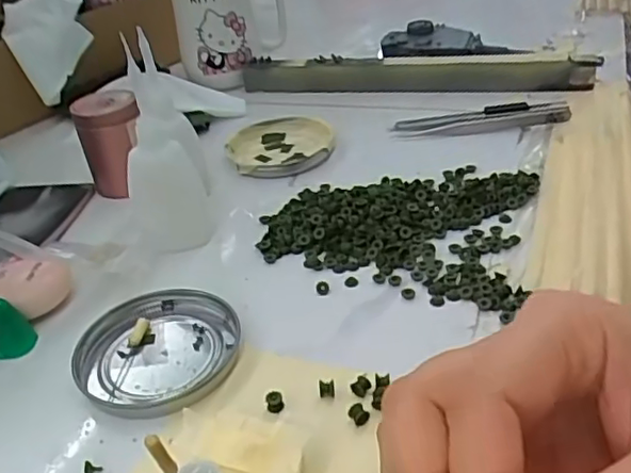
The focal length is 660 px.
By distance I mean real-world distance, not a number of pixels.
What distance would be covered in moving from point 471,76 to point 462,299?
0.273m

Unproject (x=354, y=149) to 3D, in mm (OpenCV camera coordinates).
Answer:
(29, -65, 489)

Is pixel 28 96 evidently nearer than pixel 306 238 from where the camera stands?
No

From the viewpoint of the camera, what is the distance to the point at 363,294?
0.348 m

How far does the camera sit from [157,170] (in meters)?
0.387

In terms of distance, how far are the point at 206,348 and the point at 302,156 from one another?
0.202 metres

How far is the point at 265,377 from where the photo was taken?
0.300m

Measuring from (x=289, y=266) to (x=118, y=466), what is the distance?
5.75 inches

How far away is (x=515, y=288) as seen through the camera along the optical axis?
1.088ft

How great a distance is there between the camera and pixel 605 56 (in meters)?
0.568

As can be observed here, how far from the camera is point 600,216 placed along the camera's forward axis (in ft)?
1.227

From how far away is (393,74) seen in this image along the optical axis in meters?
0.563

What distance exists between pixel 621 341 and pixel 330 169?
310 millimetres

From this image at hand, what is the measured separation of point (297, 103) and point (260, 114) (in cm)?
3.4

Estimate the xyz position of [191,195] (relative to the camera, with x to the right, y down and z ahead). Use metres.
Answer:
(-0.076, -0.025, 0.401)

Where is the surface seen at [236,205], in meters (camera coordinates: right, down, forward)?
(-0.052, -0.021, 0.433)

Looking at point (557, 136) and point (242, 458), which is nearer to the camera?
point (242, 458)

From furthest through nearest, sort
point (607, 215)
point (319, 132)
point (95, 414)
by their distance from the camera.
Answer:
point (319, 132), point (607, 215), point (95, 414)

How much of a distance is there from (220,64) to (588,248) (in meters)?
0.375

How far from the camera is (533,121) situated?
48.0 centimetres

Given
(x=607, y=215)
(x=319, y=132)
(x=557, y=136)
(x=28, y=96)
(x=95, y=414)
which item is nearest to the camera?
(x=95, y=414)

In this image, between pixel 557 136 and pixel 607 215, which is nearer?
pixel 607 215

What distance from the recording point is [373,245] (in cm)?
37.3
